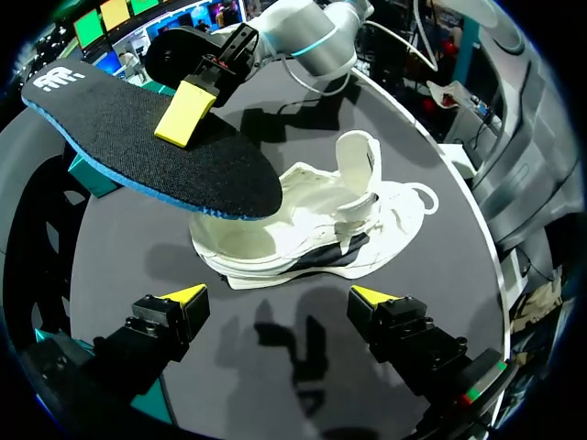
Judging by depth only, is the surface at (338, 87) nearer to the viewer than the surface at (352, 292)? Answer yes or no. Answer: no
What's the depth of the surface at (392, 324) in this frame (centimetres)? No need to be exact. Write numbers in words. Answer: six centimetres
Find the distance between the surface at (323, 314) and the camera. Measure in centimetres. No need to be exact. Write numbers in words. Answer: twenty-two centimetres
